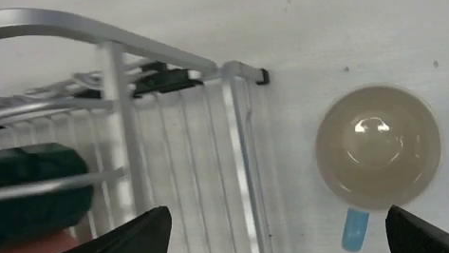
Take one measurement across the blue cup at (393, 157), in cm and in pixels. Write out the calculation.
True size ≈ 7.6 cm
Endpoints: (324, 180), (441, 142)
Apparent size = √((441 - 324)² + (180 - 142)²) = 123 px
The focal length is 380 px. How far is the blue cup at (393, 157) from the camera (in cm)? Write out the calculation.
Depth = focal length · true size / apparent size = 380 · 7.6 / 123 = 23.5 cm
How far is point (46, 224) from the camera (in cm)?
31.1
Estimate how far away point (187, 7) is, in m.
0.360
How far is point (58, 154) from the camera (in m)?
0.337
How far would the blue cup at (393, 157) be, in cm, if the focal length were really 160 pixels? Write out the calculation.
Depth = focal length · true size / apparent size = 160 · 7.6 / 123 = 9.9 cm
